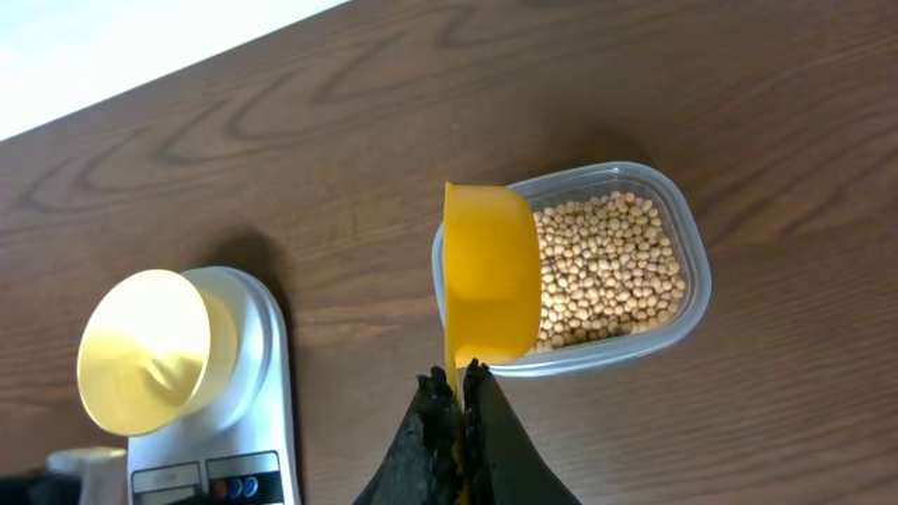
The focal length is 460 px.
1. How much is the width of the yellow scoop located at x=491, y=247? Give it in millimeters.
23 mm
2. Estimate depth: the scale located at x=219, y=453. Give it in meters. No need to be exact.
0.36 m
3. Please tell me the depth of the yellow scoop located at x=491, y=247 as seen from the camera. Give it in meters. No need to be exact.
0.10 m
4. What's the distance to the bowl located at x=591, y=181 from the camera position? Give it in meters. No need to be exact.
0.29 m
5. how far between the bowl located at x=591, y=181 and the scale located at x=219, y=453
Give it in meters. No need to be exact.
0.35 m
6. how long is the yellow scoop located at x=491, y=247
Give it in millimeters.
43 mm
